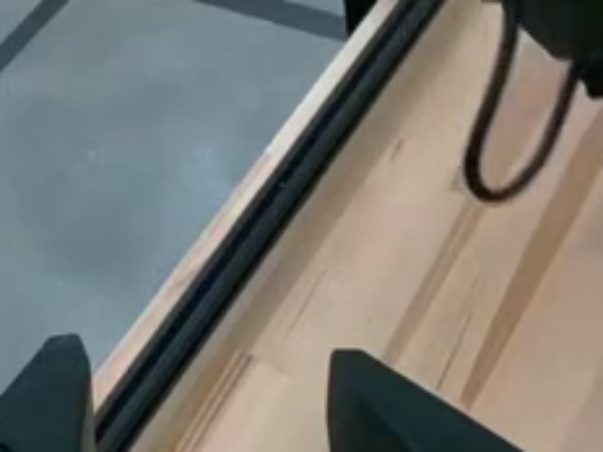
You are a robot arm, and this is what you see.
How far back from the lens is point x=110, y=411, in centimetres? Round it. I'd say 44 centimetres.
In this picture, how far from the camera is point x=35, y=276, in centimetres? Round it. 160 centimetres from the camera.
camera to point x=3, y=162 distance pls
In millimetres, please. 1802 millimetres from the camera.
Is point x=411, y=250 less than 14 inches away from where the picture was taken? no
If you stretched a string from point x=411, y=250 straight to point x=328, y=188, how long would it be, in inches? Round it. About 3 inches apart.
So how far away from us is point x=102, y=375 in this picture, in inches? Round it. 18 inches.
